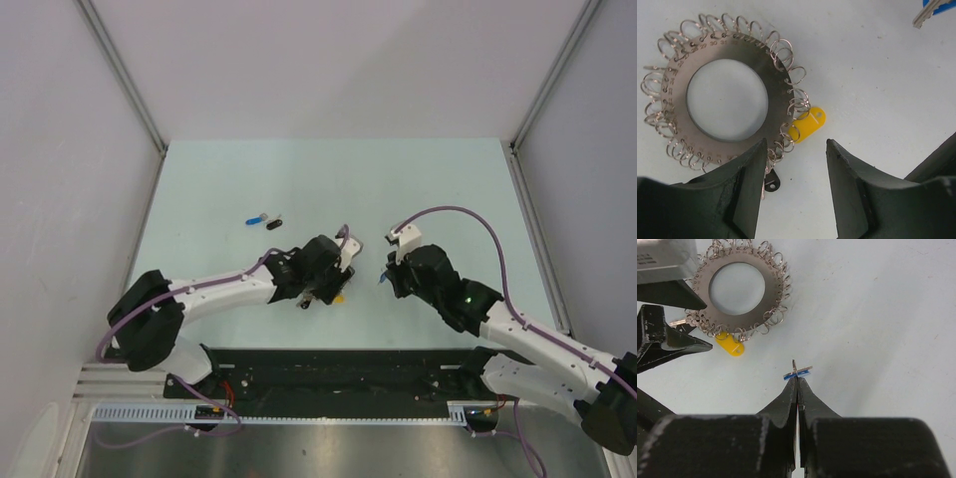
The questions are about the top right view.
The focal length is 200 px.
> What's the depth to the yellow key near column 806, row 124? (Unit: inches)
8.1 inches, roughly.
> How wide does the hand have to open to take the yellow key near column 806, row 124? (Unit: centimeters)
About 2.3 centimeters across.
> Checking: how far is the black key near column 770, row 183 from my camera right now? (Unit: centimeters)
That's 22.2 centimeters.
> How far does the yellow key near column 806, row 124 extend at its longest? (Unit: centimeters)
That's around 4.4 centimeters.
